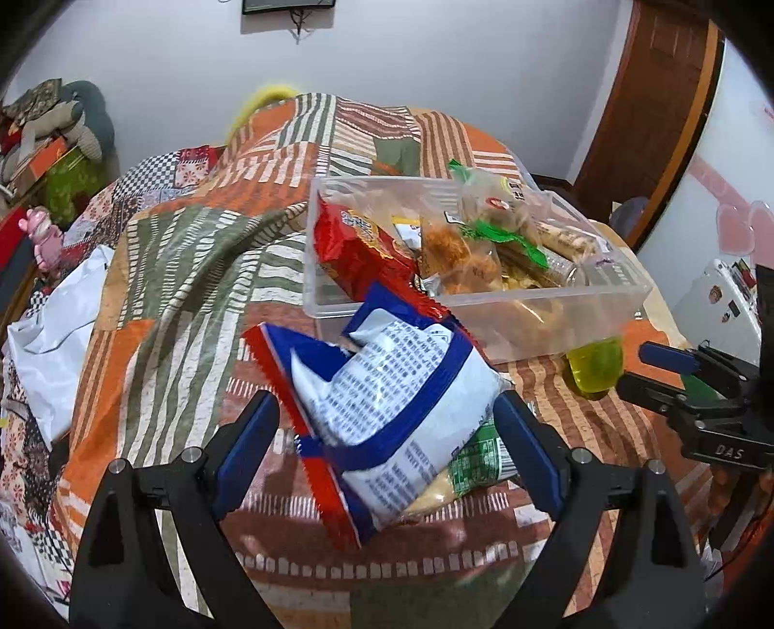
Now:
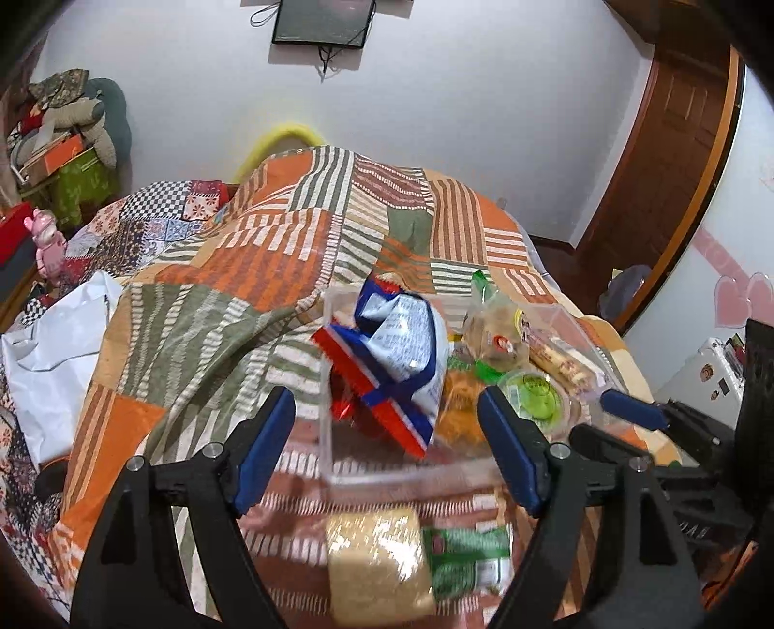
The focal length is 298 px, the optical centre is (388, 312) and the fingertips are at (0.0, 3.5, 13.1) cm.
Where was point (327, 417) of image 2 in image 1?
[315, 277]
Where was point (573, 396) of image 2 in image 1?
[575, 263]
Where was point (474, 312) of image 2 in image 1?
[463, 193]
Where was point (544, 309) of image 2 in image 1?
[537, 195]
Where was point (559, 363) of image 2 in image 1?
[558, 233]
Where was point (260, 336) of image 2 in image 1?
[252, 240]
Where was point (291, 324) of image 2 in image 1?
[284, 230]
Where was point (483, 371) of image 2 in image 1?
[482, 227]
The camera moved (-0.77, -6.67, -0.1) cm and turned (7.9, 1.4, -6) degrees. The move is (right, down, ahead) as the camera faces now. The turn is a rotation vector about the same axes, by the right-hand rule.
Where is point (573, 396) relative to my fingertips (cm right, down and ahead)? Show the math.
In image 1: (575, 263)
Lens distortion: too large to triangulate
Estimated depth ≈ 20.7 cm
Right of the camera ≈ 15.5 cm
Down from the camera ≈ 7.0 cm
Offset = (right, down, depth) - fingertips = (15.5, 7.0, 20.7) - (0.0, 3.5, 13.1) = (15.5, 3.5, 7.6) cm
Between the fingers? no
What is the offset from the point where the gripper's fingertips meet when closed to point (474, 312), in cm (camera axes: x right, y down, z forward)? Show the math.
In image 1: (463, 193)
Lens distortion: too large to triangulate
Estimated depth ≈ 23.8 cm
Right of the camera ≈ 7.1 cm
Down from the camera ≈ 0.0 cm
Offset = (right, down, depth) - fingertips = (7.1, 0.0, 23.8) - (0.0, 3.5, 13.1) = (7.1, -3.5, 10.7) cm
Between the fingers? no
